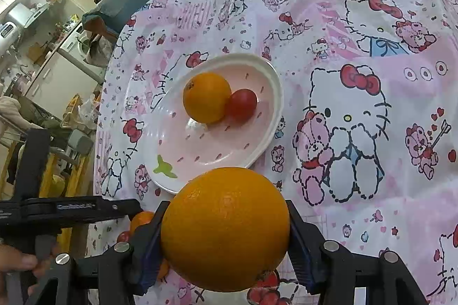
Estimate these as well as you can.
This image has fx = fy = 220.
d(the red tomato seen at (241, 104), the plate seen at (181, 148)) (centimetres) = 10.2
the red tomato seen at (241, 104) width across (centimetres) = 3.2
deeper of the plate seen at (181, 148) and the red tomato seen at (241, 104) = plate
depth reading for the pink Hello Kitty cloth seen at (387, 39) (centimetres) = 17.4
